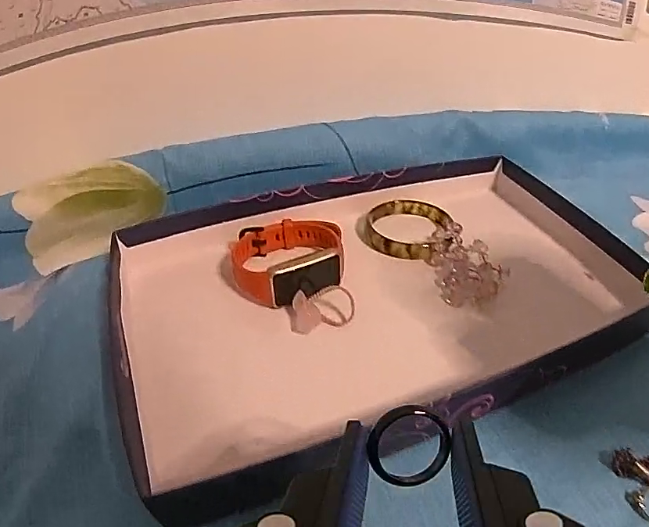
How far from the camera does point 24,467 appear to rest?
0.583ft

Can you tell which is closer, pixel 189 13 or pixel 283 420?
pixel 283 420

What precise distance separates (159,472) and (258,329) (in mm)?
94

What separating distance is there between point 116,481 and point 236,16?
1.003ft

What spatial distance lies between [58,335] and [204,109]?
0.196m

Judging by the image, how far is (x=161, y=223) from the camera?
0.291m

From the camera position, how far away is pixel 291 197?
31.6 centimetres

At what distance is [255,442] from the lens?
0.640ft

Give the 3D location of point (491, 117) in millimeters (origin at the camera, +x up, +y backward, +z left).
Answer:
(140, -418, -151)

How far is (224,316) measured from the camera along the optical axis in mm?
258

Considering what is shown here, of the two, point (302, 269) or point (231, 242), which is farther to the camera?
point (231, 242)

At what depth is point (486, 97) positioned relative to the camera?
16.52 inches

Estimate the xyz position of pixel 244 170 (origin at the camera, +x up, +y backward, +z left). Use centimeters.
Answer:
(7.1, -36.2, 6.2)

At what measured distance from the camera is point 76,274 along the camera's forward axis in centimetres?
28.8

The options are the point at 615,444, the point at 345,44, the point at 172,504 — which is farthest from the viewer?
the point at 345,44

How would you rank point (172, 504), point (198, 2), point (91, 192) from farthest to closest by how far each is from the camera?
point (91, 192)
point (198, 2)
point (172, 504)

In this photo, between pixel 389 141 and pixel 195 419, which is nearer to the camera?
pixel 195 419

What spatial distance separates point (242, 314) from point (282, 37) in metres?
0.214

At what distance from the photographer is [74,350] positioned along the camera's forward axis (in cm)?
23.8

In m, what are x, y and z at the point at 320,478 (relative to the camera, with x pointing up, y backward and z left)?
(-0.045, -0.095, 0.002)

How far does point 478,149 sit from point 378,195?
0.139m

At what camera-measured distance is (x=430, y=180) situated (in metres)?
0.350

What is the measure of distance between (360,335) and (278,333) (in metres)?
0.043
